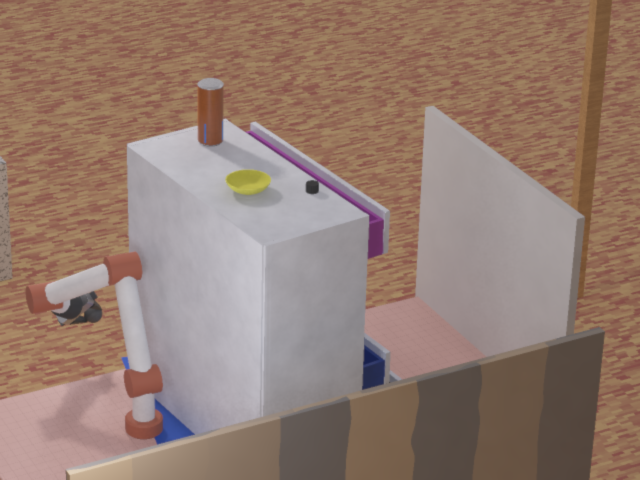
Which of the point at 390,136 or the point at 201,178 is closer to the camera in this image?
the point at 201,178

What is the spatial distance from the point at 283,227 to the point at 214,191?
201 millimetres

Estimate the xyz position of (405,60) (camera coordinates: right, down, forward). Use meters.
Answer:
(0.327, -0.687, 7.897)

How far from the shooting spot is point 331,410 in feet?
12.92

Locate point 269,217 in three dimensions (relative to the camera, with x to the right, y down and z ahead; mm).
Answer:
(-97, -43, 3975)

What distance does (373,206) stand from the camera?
160.16 inches

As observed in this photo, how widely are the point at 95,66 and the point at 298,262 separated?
156.75 inches

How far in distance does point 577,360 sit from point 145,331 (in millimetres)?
916

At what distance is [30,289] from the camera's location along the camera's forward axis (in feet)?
14.16

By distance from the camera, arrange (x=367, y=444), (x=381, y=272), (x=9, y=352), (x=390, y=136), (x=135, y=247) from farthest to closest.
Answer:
(x=390, y=136), (x=381, y=272), (x=9, y=352), (x=135, y=247), (x=367, y=444)

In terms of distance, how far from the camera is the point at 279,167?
416.9 centimetres

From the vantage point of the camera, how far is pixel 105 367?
19.288 feet

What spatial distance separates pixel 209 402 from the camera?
422.0 centimetres

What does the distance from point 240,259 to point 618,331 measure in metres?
2.42

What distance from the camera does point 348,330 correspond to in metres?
4.09

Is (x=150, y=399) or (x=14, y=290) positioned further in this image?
(x=14, y=290)

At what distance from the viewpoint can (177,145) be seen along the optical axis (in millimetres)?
4248
